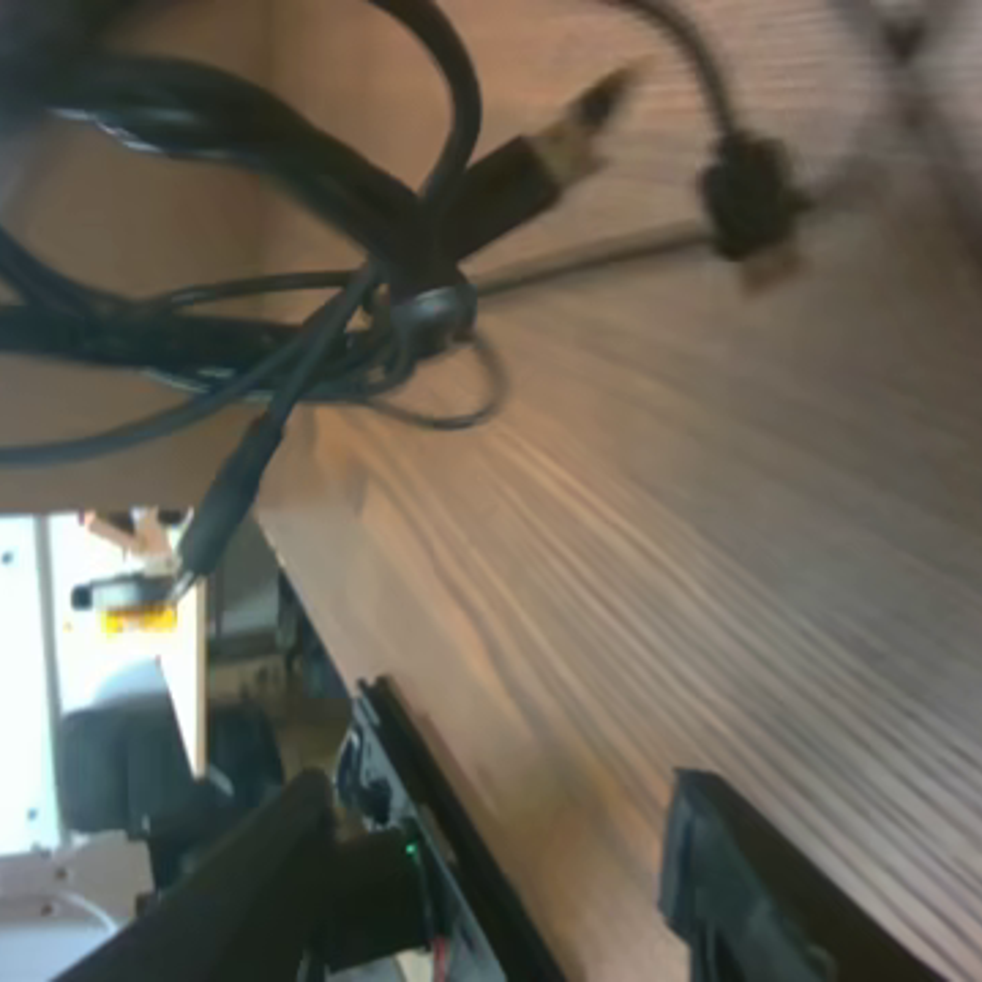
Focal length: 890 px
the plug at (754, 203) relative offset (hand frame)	Right by 2.8 inches / up by 1.6 inches / forward by 8.0 inches.
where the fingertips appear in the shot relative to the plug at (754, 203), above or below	Below.
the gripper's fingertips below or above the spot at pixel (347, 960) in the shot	Above.
